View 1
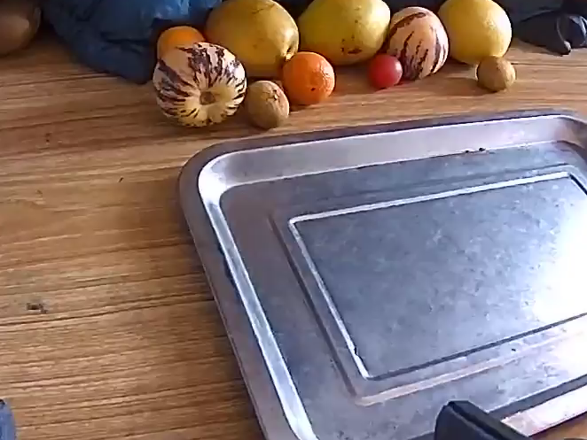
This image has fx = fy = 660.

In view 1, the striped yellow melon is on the left.
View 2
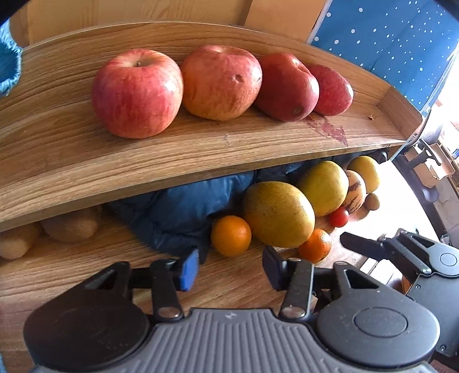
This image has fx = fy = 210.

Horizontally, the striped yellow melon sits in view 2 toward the right.
